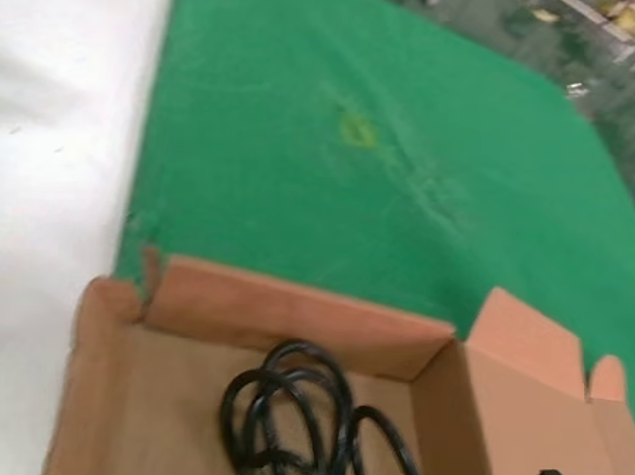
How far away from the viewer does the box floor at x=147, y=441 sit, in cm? Approx. 26.4 centimetres.
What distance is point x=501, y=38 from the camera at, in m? Approx. 3.317 metres.
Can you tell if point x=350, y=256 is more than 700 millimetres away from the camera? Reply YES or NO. NO.
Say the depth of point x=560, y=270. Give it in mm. Approx. 521 millimetres.
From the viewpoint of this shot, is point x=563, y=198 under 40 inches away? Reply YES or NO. YES.
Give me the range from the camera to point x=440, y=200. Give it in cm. Approx. 49.7 centimetres.
